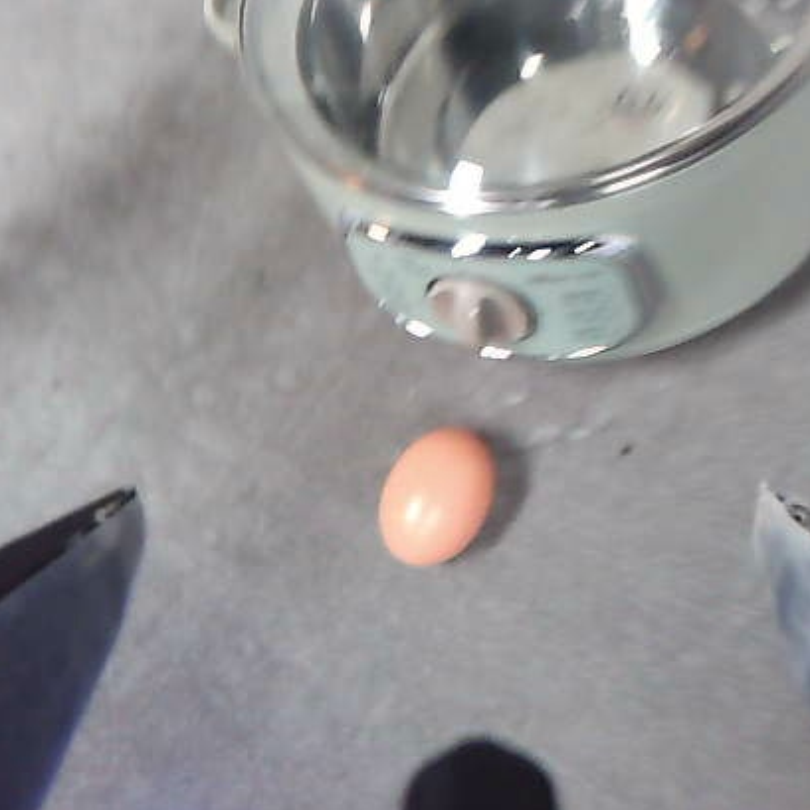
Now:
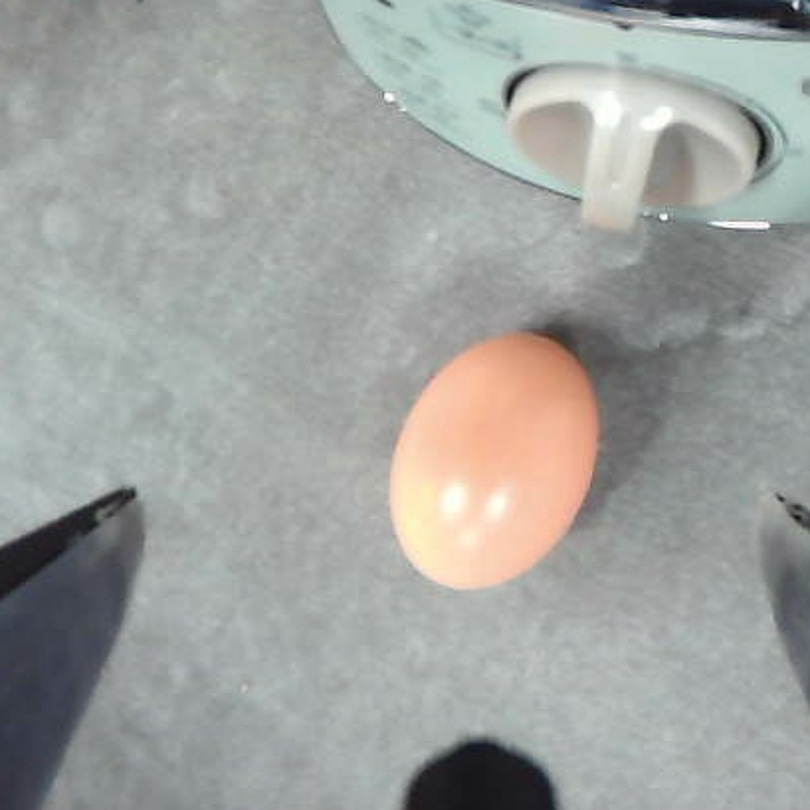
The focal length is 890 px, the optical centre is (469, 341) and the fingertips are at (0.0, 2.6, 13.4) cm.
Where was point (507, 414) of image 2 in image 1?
[443, 463]
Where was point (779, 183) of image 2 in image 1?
[542, 328]
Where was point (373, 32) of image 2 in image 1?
[375, 272]
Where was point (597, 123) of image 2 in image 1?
[459, 298]
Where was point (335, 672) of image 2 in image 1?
[343, 640]
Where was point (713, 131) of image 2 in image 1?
[500, 300]
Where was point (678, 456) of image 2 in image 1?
[544, 502]
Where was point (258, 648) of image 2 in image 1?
[298, 629]
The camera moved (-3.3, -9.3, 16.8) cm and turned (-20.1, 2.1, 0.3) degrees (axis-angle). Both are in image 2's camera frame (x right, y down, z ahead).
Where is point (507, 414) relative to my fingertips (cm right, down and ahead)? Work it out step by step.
Match in image 1: (443, 463)
Lens distortion: small
With the camera's turn undone = (443, 463) rotated by (20.1, -2.1, -0.3) degrees = (409, 147)
Parallax in y = 147 − 414 = -267 px
Pixels from centre = 147 − 341 = -194 px
Depth = (focal length × move down − pixels from centre × move ahead) / parallax = (890 × (-9.3) − (-194) × 16.8) / (-267) = (-8277 − (-3259.2)) / (-267) = -5017.8 / (-267) = 18.8 cm
Right of the camera = (x − centre x) × depth / focal length = (507 − 469) × 18.8 / 890 = 0.8 cm
Down from the camera = (y − centre y) × depth / focal length = (414 − 341) × 18.8 / 890 = 1.5 cm
Offset = (right, down, depth) − fingertips = (0.8, 1.5, 18.8) − (0.0, 2.6, 13.4) = (0.8, -1.1, 5.4) cm
Would the fingertips close on that exact spot? no
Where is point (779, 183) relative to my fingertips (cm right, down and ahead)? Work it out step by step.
Match in image 1: (542, 328)
Lens distortion: small
With the camera's turn undone = (542, 328) rotated by (20.1, -2.1, -0.3) degrees = (512, 1)
Parallax in x = 512 − 779 = -267 px
Pixels from centre = 512 − 469 = 43 px
Depth = (focal length × move right − pixels from centre × move ahead) / parallax = (890 × (-3.3) − 43 × 16.8) / (-267) = (-2937 − 722.4) / (-267) = -3659.4 / (-267) = 13.7 cm
Right of the camera = (x − centre x) × depth / focal length = (779 − 469) × 13.7 / 890 = 4.8 cm
Down from the camera = (y − centre y) × depth / focal length = (183 − 341) × 13.7 / 890 = -2.4 cm
Offset = (right, down, depth) − fingertips = (4.8, -2.4, 13.7) − (0.0, 2.6, 13.4) = (4.8, -5.0, 0.3) cm
Would the fingertips close on that exact spot? no
